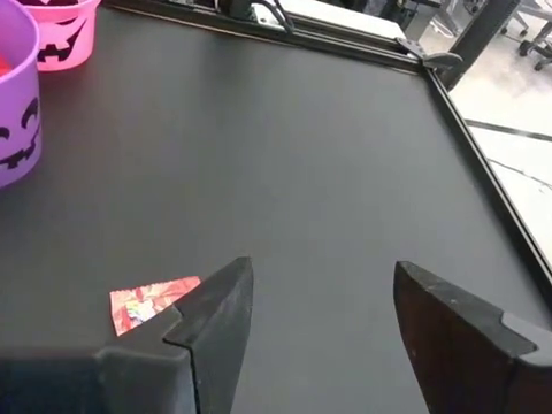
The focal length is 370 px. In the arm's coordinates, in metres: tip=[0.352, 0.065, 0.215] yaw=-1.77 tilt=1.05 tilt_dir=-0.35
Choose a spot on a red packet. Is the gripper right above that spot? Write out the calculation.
Red packet: at (137, 304)
Going straight down, the gripper lands at: (230, 413)
Offset right in the image ≈ -0.085 m
Offset up in the image ≈ 0.072 m
Image right, in the arm's axes = (cos(yaw), sin(yaw)) = (cos(-1.77), sin(-1.77)) = (-0.198, -0.980)
Image up, in the arm's axes = (-sin(yaw), cos(yaw)) = (0.980, -0.198)
Move = offset right × image right + offset up × image up = -0.085 × (-0.198, -0.980) + 0.072 × (0.980, -0.198) = (0.087, 0.069) m
Goal = tip + move = (0.352, 0.065) + (0.087, 0.069) = (0.439, 0.134) m
Distance to move = √(0.087² + 0.069²) = 0.111 m
Lined up (within 0.02 m)? 0.111 ≥ 0.02, so no
